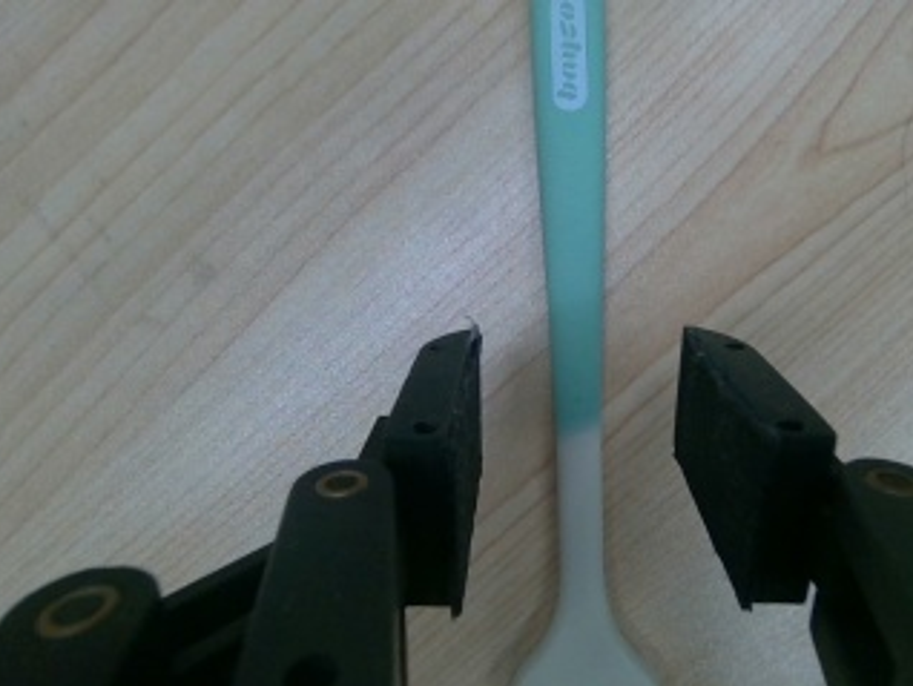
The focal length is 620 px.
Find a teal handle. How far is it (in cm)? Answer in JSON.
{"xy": [572, 271], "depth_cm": 13.0}
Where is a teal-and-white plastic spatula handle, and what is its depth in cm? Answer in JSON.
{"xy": [581, 658], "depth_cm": 13.1}
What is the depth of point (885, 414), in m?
0.129
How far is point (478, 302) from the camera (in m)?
0.133
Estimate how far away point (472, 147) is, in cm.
13.3
